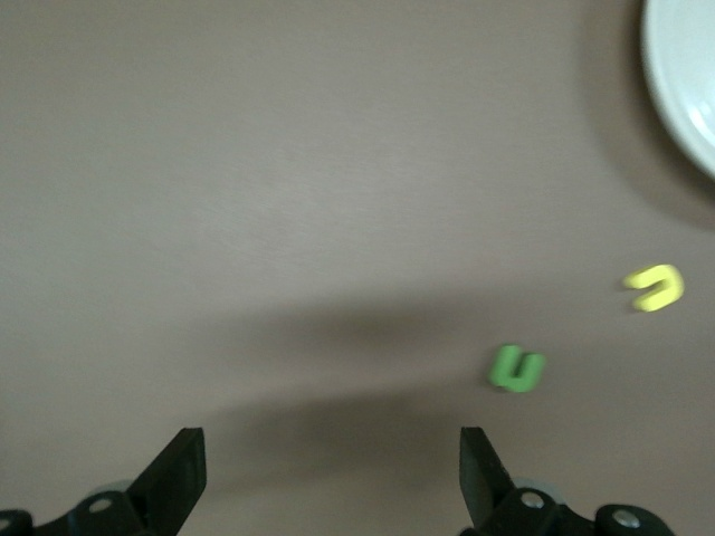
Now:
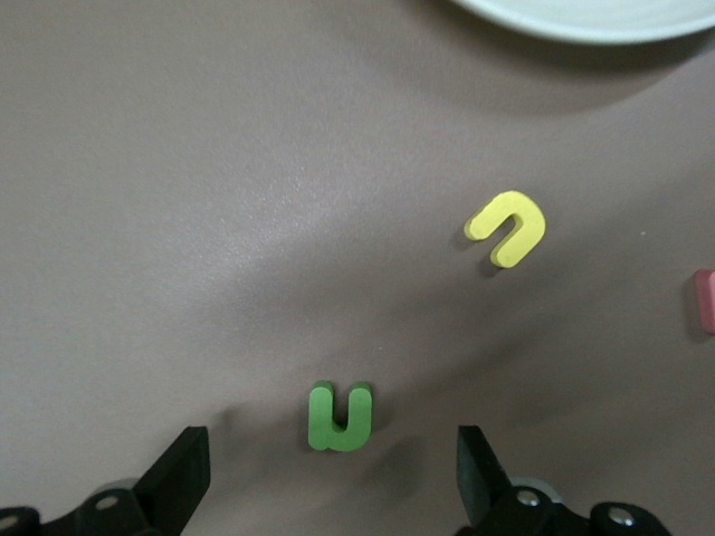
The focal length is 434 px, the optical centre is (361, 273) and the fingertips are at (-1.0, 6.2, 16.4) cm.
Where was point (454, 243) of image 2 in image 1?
[613, 286]
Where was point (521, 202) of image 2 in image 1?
[673, 273]
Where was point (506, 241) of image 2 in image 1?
[651, 295]
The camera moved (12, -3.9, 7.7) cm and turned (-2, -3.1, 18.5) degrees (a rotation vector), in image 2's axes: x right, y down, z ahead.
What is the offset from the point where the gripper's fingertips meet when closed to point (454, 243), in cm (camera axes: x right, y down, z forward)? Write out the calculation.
Match in image 1: (613, 286)
Lens distortion: small
Corrected for the turn = (613, 286) rotated by (2, 3.1, -18.5) degrees = (634, 184)
Disparity in x = 634 - 454 = 180 px
Pixels from centre = 634 - 361 = 273 px
Depth = (focal length · move right - pixels from centre · move ahead) / disparity = (434 · 12 - 273 · 7.7) / 180 = (5208 - 2102.1) / 180 = 3105.9 / 180 = 17.3 cm
Right of the camera = (x - centre x) · depth / focal length = (454 - 361) · 17.3 / 434 = 3.7 cm
Down from the camera = (y - centre y) · depth / focal length = (243 - 273) · 17.3 / 434 = -1.2 cm
From the fingertips = (right, down, depth) - fingertips = (3.7, -1.2, 17.3) - (-1.0, 6.2, 16.4) = (4.7, -7.4, 0.9) cm
Between the fingers? no
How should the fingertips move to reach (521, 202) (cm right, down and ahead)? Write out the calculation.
Match in image 1: (673, 273)
Lens distortion: small
Corrected for the turn = (673, 273) rotated by (2, 3.1, -18.5) degrees = (692, 150)
Disparity in x = 692 - 521 = 171 px
Pixels from centre = 692 - 361 = 331 px
Depth = (focal length · move right - pixels from centre · move ahead) / disparity = (434 · 12 - 331 · 7.7) / 171 = (5208 - 2548.7) / 171 = 2659.3 / 171 = 15.6 cm
Right of the camera = (x - centre x) · depth / focal length = (521 - 361) · 15.6 / 434 = 5.8 cm
Down from the camera = (y - centre y) · depth / focal length = (202 - 273) · 15.6 / 434 = -2.6 cm
From the fingertips = (right, down, depth) - fingertips = (5.8, -2.6, 15.6) - (-1.0, 6.2, 16.4) = (6.8, -8.8, -0.8) cm
Between the fingers? no
